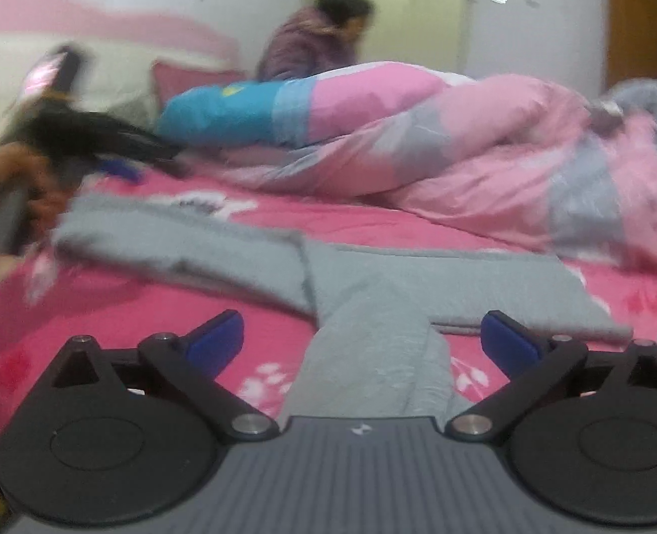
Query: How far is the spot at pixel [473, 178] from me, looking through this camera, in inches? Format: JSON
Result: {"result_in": 27.2}
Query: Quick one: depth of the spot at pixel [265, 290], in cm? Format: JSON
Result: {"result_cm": 38.1}
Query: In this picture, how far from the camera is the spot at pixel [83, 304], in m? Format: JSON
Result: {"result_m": 0.327}
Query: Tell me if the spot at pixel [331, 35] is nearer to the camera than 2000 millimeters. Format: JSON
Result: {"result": true}
